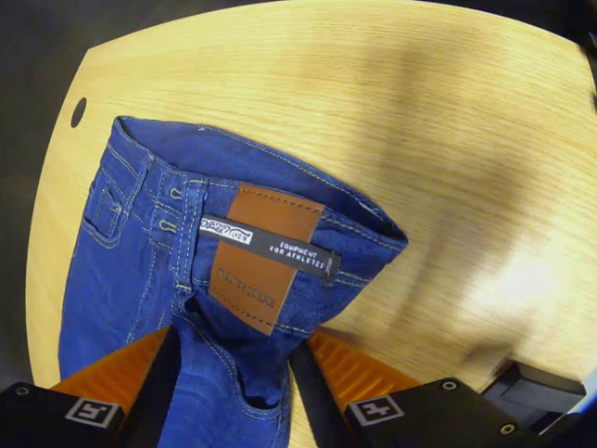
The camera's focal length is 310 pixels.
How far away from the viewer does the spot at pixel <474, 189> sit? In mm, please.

112 mm

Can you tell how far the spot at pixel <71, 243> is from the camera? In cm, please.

28.1 cm

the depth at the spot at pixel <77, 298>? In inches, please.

10.0 in

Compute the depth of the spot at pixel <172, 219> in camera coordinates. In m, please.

0.159 m

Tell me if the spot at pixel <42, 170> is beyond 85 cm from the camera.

no

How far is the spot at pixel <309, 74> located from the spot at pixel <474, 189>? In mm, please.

112 mm

